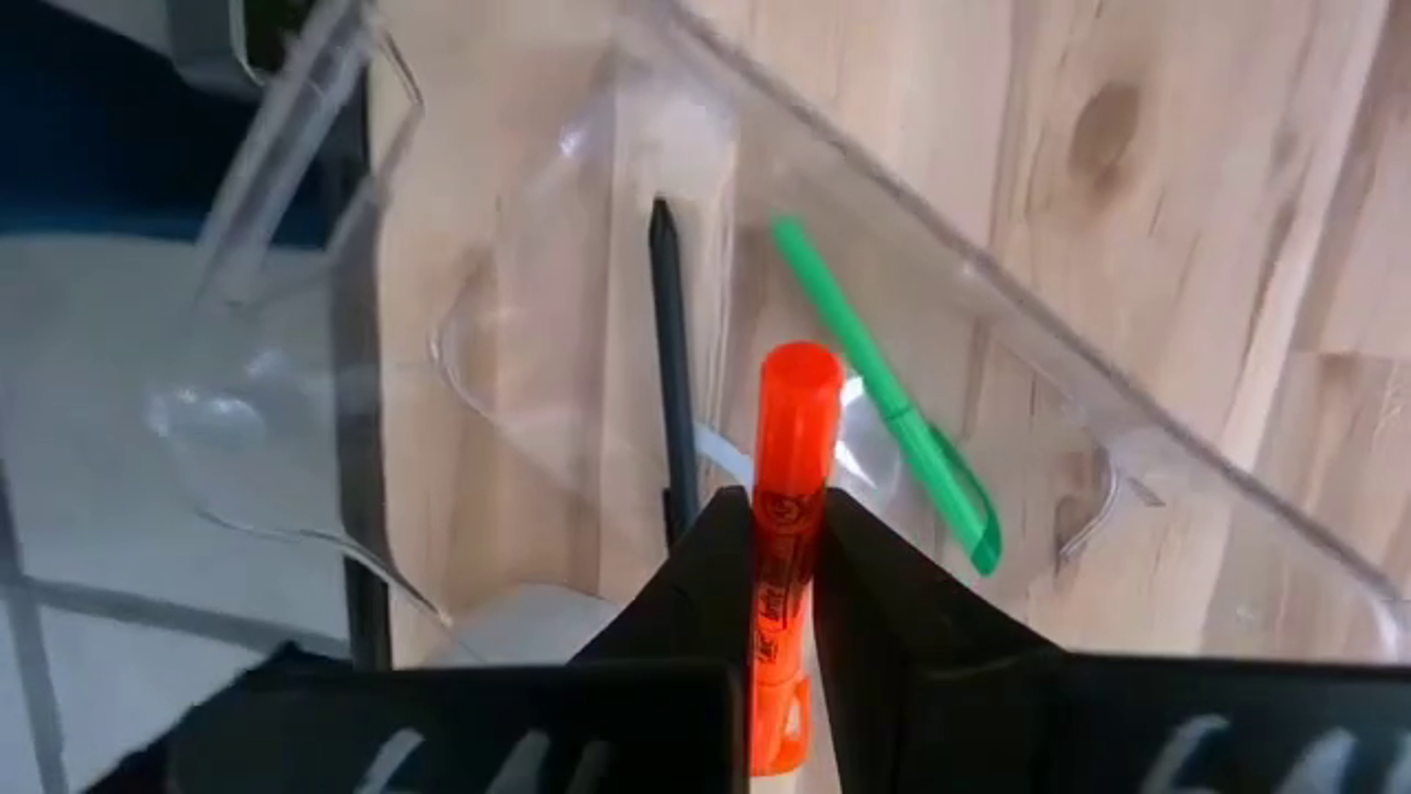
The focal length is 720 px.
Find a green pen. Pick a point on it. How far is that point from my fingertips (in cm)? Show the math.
Where the fingertips would meet: pixel (787, 520), depth: about 10.9 cm
Green pen: pixel (933, 459), depth: about 24.5 cm
Forward = object depth - fingertip depth = 24.5 - 10.9 = 13.6 cm
Right of the fingertips: about 6.3 cm
Down from the fingertips: about 0.3 cm
Distance = sqrt(forward^2 + right^2 + down^2) = sqrt(13.6^2 + 6.3^2 + 0.3^2) = 15.0 cm
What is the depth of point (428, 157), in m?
0.261
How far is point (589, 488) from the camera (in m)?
0.280
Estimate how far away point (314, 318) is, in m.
0.285
